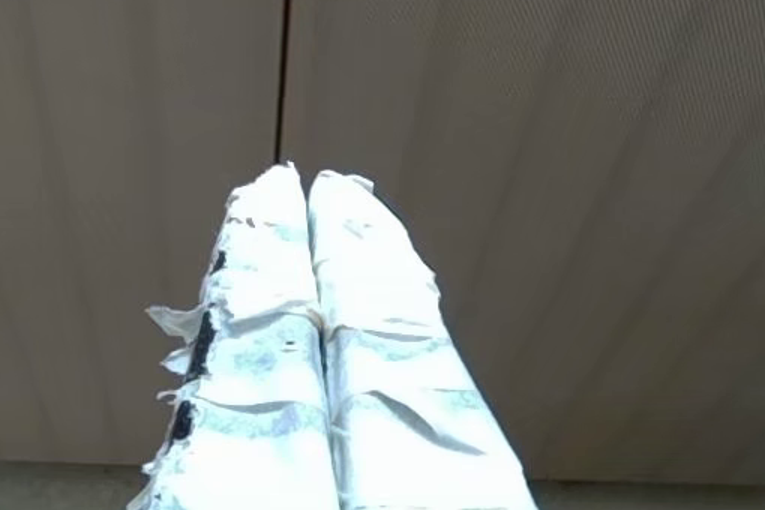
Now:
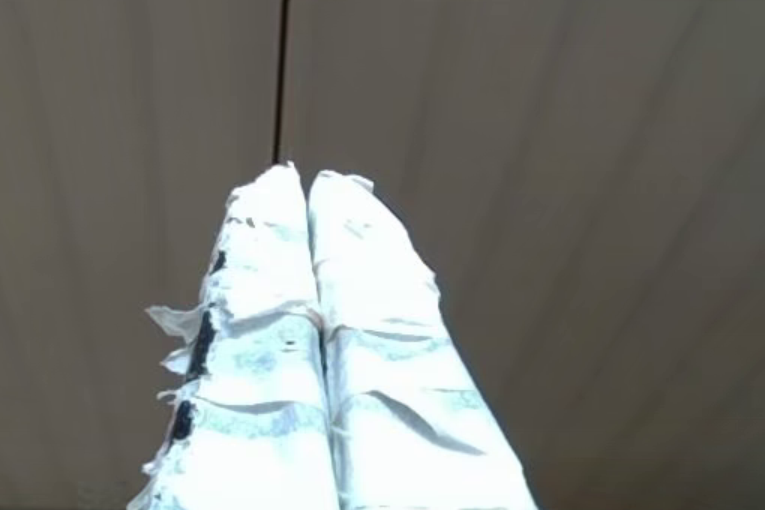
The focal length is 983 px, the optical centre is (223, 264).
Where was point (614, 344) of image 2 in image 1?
[675, 250]
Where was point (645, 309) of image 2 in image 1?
[716, 204]
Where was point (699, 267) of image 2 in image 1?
out of view
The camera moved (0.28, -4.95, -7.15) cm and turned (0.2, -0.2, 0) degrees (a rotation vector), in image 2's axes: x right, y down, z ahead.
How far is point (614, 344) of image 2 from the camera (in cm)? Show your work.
In image 1: (675, 250)
Lens distortion: small
With the camera's turn undone = (675, 250) rotated by (-0.2, 0.2, 0) degrees = (679, 253)
Disparity in y = 253 - 344 = -91 px
Pixels from centre = 253 - 264 = -11 px
Depth = (focal length × move down - pixels from centre × move ahead) / disparity = (983 × (-4.95) - (-11) × (-7.15)) / (-91) = (-4865.85 - 78.65) / (-91) = -4944.5 / (-91) = 54.3 cm
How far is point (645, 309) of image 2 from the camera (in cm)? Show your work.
In image 1: (716, 204)
Lens distortion: small
With the camera's turn undone = (716, 204) rotated by (-0.2, 0.2, 0) degrees = (720, 207)
Disparity in y = 207 - 309 = -102 px
Pixels from centre = 207 - 264 = -57 px
Depth = (focal length × move down - pixels from centre × move ahead) / disparity = (983 × (-4.95) - (-57) × (-7.15)) / (-102) = (-4865.85 - 407.55) / (-102) = -5273.4 / (-102) = 51.7 cm
